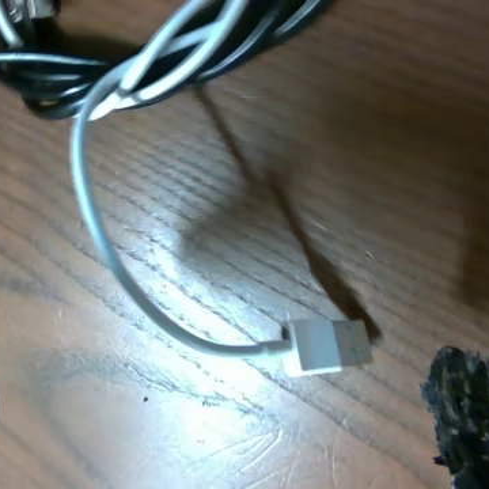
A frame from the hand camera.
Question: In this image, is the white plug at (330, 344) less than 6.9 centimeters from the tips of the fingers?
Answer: Yes

